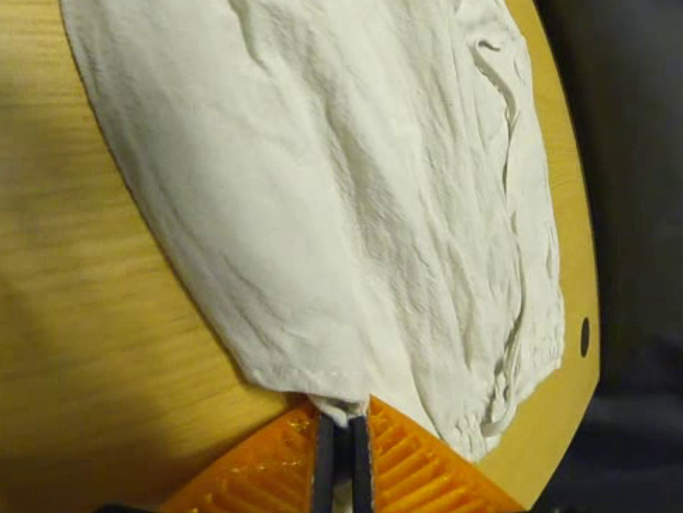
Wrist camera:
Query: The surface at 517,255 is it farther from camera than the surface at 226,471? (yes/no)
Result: Yes.
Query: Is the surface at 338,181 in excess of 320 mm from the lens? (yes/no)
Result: No.
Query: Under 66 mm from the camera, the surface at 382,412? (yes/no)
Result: No.
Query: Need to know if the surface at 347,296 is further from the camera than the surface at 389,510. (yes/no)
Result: Yes.
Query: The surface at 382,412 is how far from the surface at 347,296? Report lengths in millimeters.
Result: roughly 43 mm
